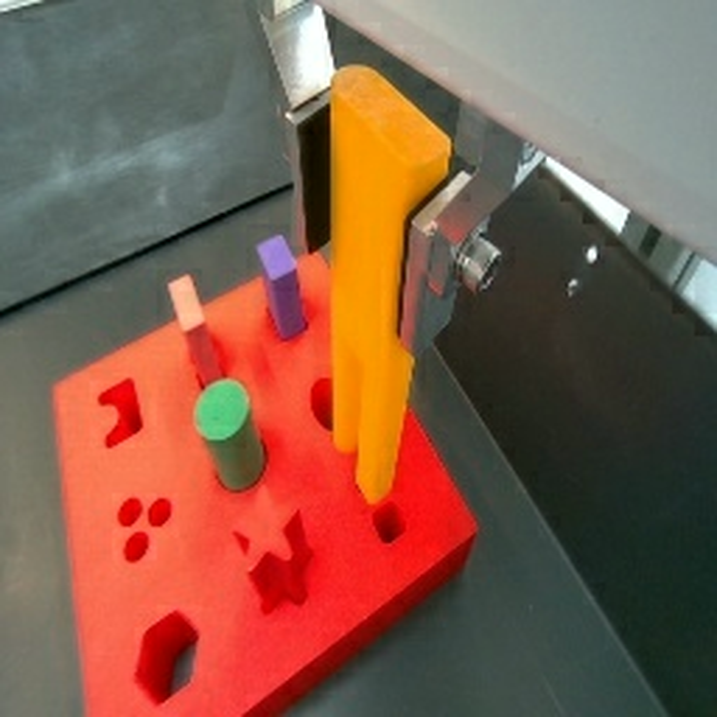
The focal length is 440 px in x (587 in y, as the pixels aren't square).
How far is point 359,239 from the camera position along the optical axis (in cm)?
13.7

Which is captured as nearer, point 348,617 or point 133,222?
point 348,617

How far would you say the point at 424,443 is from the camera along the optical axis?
0.299 metres

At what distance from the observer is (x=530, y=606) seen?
0.294 m

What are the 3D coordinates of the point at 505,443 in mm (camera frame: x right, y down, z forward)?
(123, 51, 344)

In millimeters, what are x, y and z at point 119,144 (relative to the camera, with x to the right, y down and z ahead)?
(-248, -173, 465)

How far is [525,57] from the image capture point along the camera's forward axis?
0.221 feet

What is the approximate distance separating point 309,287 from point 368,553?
0.178 m

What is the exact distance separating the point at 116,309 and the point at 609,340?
433 mm

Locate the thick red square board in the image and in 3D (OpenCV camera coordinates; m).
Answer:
[169,561], at (-0.112, 0.094, 0.268)

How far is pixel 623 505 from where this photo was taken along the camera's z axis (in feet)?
0.878

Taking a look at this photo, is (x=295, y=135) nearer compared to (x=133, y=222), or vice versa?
(x=295, y=135)

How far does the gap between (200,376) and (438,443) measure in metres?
0.190

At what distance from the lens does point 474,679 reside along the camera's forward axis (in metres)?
0.275

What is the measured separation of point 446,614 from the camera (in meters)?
0.294

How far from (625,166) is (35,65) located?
22.02 inches

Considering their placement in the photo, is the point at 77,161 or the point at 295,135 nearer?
the point at 295,135

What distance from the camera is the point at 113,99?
18.20 inches
